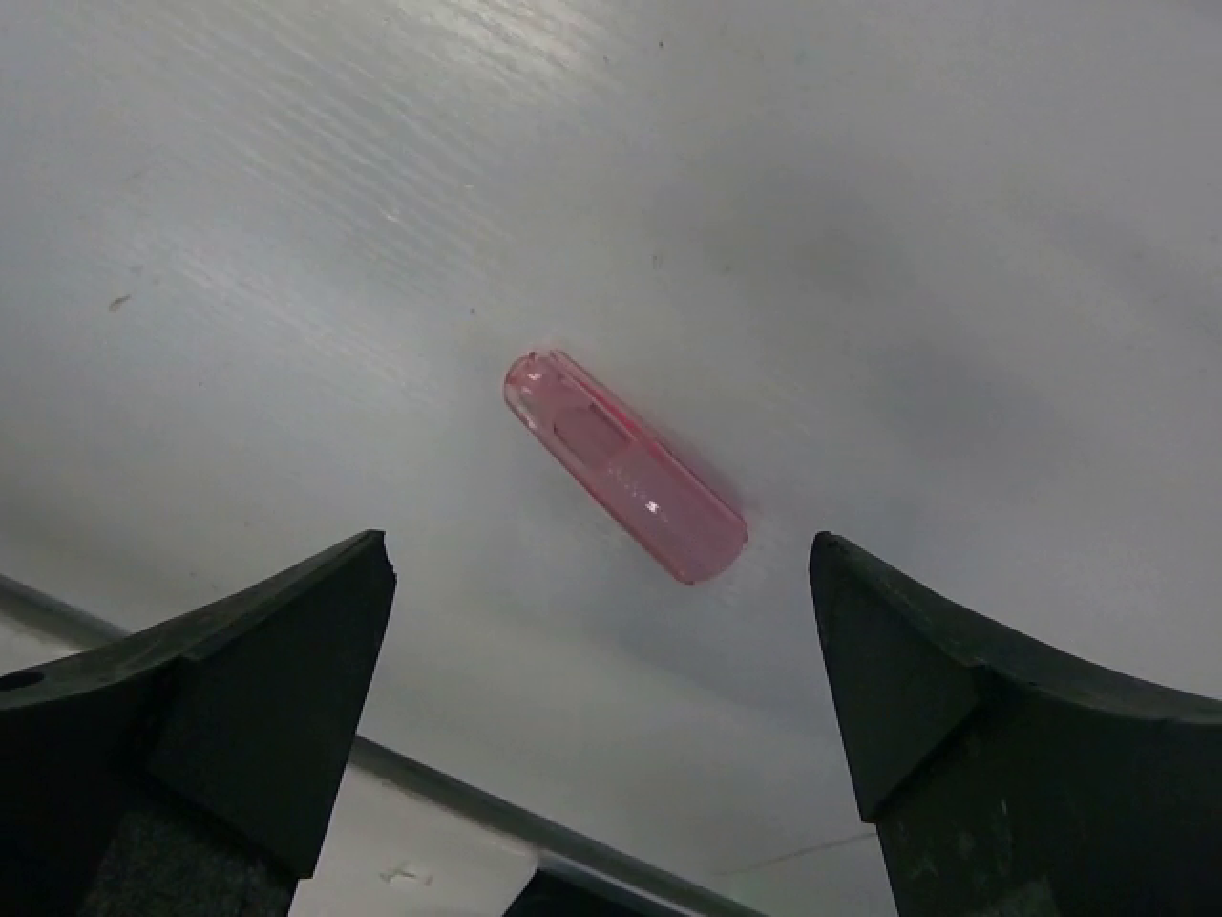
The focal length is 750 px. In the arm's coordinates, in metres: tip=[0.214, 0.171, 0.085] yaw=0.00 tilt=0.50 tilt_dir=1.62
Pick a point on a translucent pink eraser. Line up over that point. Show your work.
Translucent pink eraser: pixel (587, 428)
Spot straight below the gripper: (615, 436)
Gap right in the picture ≈ -0.008 m
Gap up in the picture ≈ 0.002 m
Picture right, in the arm's axes = (cos(yaw), sin(yaw)) = (cos(0.00), sin(0.00)) = (1.000, 0.000)
Picture up, in the arm's axes = (-sin(yaw), cos(yaw)) = (0.000, 1.000)
Move = gap right × picture right + gap up × picture up = -0.008 × (1.000, 0.000) + 0.002 × (0.000, 1.000) = (-0.008, 0.002) m
Target = tip + move = (0.214, 0.171) + (-0.008, 0.002) = (0.206, 0.173) m
Length of the move = √((-0.008)² + 0.002²) = 0.008 m
Lined up to begin with (within 0.02 m)? 0.008 < 0.02, so yes
